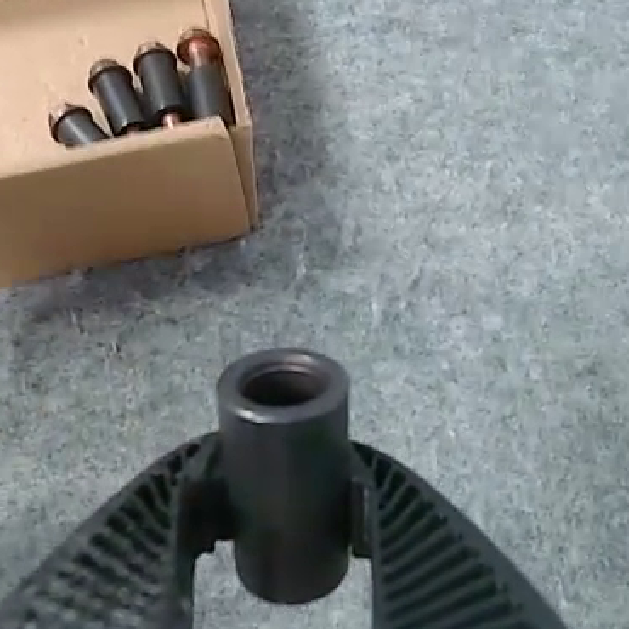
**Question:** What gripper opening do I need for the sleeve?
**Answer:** About 1.9 cm

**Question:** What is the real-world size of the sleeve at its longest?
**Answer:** About 4.2 cm

